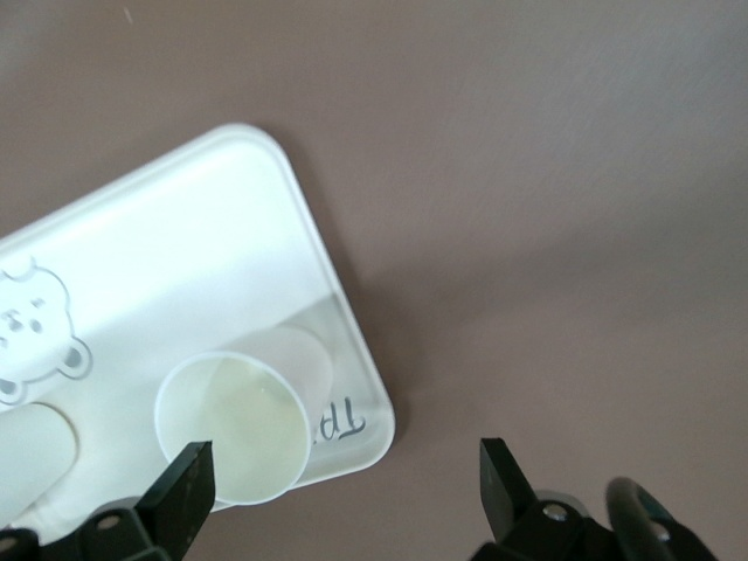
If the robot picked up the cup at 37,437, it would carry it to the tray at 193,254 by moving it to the right in the frame.
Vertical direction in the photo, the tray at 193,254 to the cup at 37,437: down.
